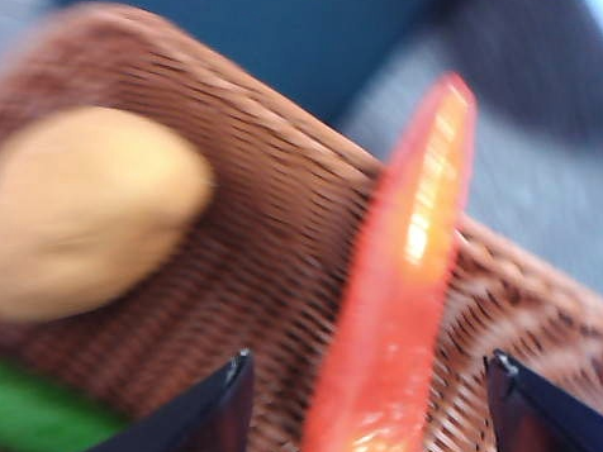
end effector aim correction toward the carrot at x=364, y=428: left 0.2 centimeters / down 4.1 centimeters
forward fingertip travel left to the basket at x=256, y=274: 12.1 centimeters
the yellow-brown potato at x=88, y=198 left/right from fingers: left 9.9 centimeters
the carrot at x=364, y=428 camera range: 17.7 centimeters
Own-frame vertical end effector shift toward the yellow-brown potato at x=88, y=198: up
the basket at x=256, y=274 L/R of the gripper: left
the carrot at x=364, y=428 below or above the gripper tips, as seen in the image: below
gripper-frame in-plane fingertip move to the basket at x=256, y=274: left 5.1 centimeters / down 2.5 centimeters
